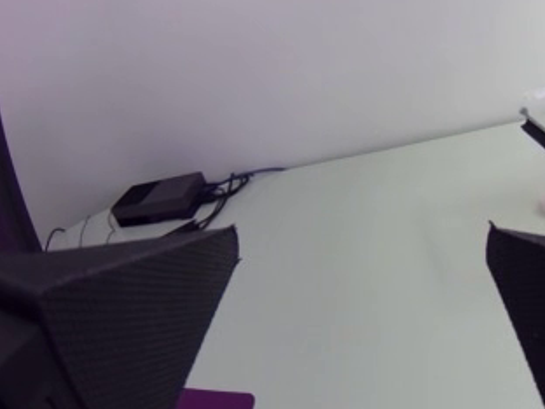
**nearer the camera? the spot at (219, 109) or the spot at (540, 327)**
the spot at (540, 327)

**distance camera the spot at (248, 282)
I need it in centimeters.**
63 cm

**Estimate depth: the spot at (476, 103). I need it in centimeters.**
71 cm

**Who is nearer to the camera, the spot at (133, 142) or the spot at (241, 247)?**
the spot at (241, 247)

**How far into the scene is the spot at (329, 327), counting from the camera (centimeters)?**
49 cm

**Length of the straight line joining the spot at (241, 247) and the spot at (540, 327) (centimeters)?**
66 cm

